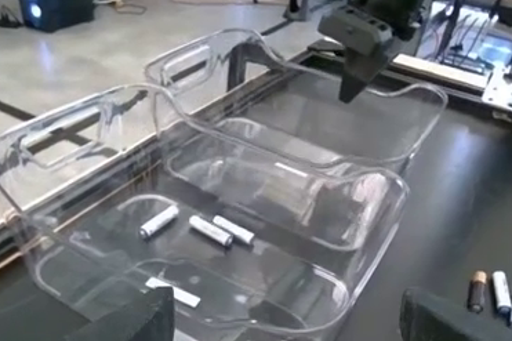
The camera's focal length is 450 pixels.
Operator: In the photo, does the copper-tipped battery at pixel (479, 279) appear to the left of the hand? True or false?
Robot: false
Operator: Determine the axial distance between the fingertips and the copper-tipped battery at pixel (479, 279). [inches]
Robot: 9.9 in
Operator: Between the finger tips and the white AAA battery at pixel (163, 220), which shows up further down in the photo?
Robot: the finger tips
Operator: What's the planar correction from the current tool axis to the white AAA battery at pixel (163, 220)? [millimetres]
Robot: left: 88 mm, then down: 70 mm
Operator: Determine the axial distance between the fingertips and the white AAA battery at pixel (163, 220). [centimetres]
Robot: 28.6 cm
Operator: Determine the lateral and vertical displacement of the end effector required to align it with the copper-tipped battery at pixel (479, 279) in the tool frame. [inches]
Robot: right: 7.4 in, then down: 4.4 in
